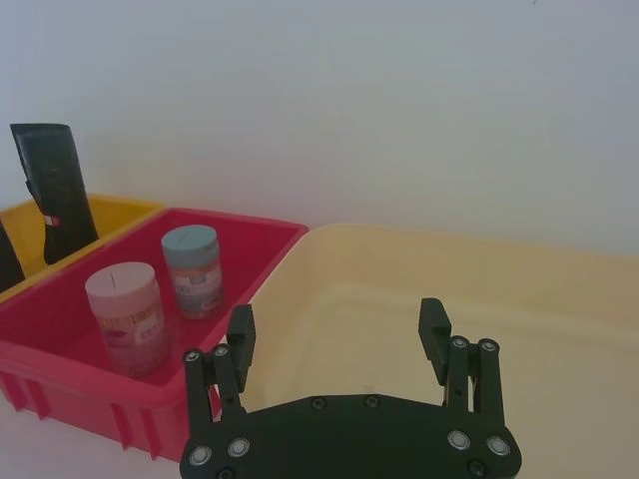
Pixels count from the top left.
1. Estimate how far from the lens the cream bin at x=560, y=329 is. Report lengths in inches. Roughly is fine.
~14 in
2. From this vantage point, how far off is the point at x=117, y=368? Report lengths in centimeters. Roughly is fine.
~31 cm
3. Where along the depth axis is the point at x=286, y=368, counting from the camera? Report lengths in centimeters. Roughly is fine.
~32 cm
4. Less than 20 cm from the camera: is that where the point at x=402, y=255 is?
No
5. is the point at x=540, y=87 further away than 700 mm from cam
No
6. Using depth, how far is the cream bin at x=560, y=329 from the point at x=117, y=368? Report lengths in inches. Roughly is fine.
~15 in
